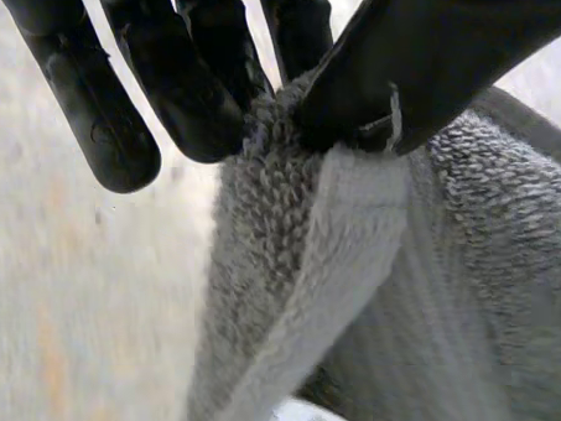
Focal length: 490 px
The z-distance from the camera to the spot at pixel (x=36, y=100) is 60 cm.
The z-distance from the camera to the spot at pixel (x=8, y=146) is 56 cm.
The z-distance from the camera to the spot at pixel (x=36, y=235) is 51 cm.
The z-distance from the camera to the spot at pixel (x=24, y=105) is 59 cm.
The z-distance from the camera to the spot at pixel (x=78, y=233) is 52 cm.
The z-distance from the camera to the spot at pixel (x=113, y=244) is 51 cm.
